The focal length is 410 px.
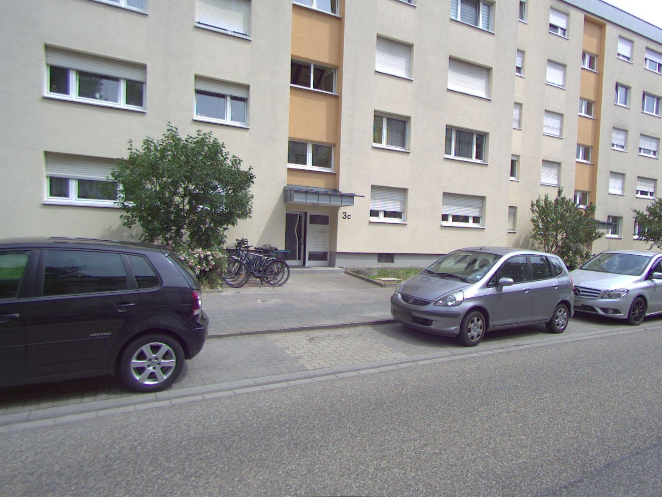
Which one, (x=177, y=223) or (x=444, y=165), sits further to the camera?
(x=444, y=165)

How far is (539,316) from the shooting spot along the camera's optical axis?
7345 mm

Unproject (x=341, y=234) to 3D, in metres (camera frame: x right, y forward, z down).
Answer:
(0.42, 15.33, -0.52)

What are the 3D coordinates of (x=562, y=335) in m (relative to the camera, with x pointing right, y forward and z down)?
(4.18, 7.15, 1.51)

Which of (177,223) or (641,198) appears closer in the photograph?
(177,223)

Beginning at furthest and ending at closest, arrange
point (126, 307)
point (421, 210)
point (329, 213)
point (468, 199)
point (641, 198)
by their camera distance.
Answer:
point (641, 198), point (468, 199), point (421, 210), point (329, 213), point (126, 307)

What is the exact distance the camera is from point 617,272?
8878mm

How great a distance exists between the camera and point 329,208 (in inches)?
615

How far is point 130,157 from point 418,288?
803cm

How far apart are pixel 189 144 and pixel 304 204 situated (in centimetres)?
558

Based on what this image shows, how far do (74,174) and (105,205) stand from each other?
3.72 ft

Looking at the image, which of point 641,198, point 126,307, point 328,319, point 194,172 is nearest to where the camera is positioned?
point 126,307

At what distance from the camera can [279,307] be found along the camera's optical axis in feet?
27.2

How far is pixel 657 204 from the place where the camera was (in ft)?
79.6

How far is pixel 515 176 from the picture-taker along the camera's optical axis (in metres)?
22.4

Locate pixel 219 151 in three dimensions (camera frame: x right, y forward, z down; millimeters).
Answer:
(-2762, 10242, -2295)

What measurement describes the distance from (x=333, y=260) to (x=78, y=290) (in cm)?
1173

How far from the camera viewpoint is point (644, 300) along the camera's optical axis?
29.0 feet

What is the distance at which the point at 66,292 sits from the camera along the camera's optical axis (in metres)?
3.87

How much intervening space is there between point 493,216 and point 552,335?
1220 cm

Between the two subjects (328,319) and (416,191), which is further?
(416,191)

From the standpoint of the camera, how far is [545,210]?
20.7 metres

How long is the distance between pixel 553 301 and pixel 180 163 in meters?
8.88
